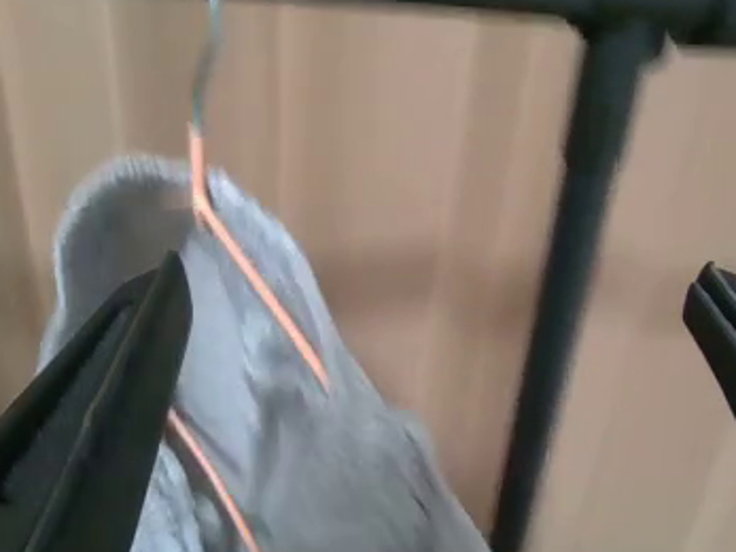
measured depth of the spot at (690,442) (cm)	71.3
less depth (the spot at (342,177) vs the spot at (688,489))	spot at (342,177)
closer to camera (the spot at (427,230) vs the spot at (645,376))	spot at (427,230)
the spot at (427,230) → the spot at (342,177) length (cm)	7.8
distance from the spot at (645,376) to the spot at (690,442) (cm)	12.9
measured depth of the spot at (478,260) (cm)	53.3
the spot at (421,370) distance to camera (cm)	57.6
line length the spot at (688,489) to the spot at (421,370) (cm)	39.8
